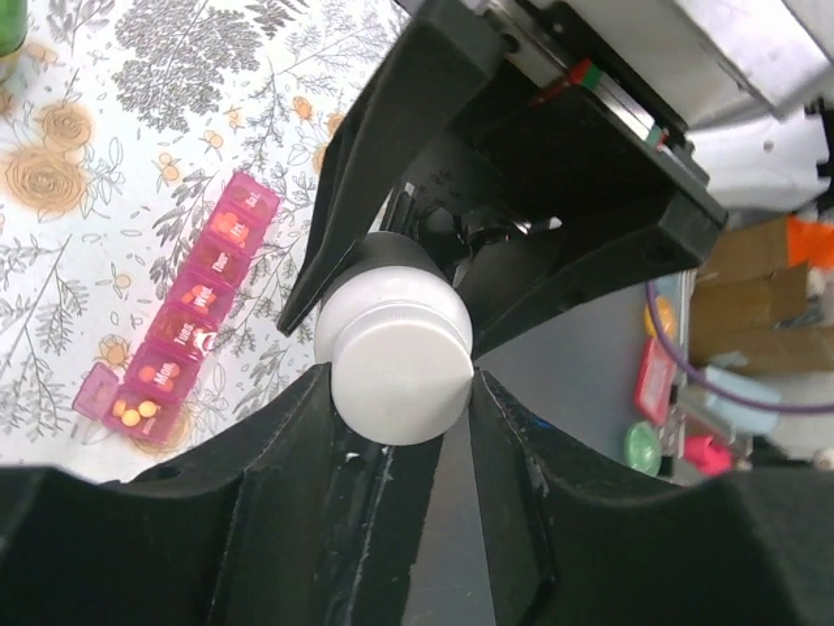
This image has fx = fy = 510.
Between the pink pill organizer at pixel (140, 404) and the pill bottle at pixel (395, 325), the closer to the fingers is the pill bottle.
